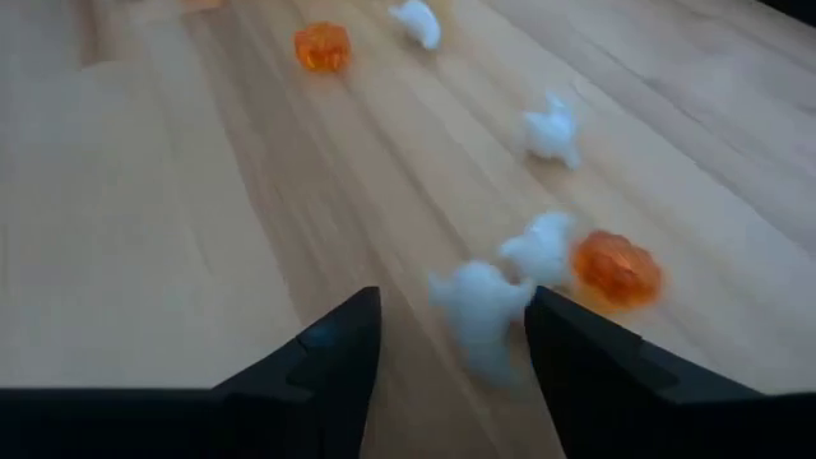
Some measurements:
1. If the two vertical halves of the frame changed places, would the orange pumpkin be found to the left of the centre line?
yes
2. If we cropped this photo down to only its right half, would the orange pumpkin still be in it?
yes
